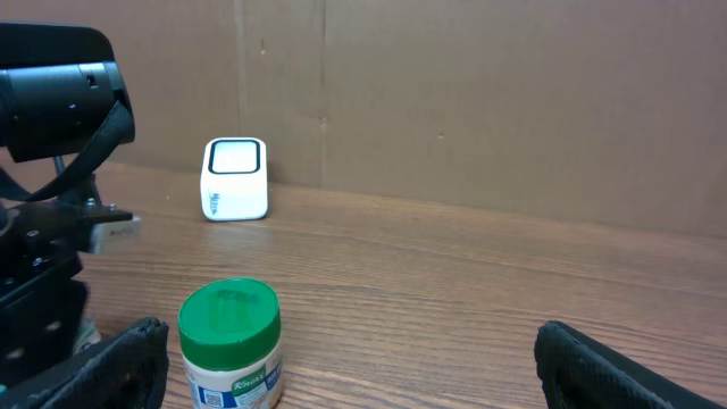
Is the breadth of the ribbed green screw lid @ column 231, row 310 smaller than 0.085 meters? Format: JSON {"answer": true}
Tell me the distance from the viewpoint to the ribbed green screw lid @ column 231, row 310. (in m) Format: JSON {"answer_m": 0.247}
